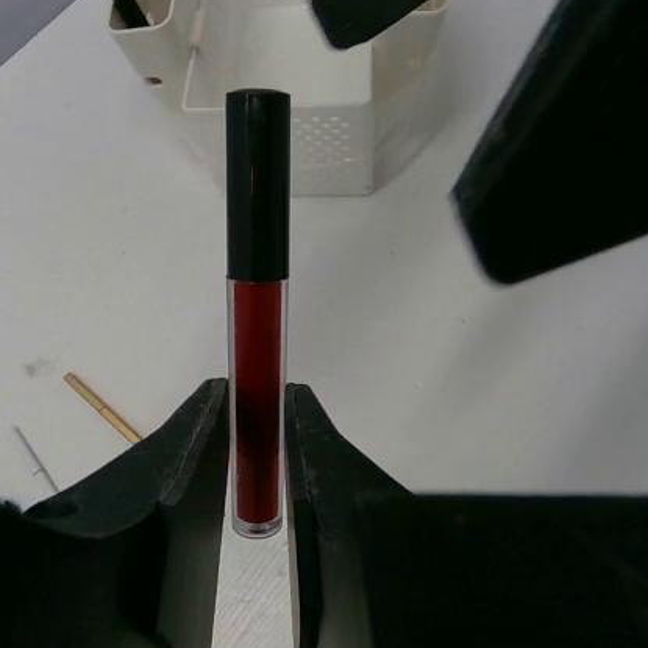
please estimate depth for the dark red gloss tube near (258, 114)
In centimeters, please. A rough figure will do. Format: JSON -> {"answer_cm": 12}
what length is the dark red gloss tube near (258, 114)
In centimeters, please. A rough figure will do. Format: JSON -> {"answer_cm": 10}
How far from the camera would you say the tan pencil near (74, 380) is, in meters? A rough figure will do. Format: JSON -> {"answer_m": 0.43}
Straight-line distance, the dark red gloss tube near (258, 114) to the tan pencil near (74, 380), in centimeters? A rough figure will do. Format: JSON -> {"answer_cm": 35}
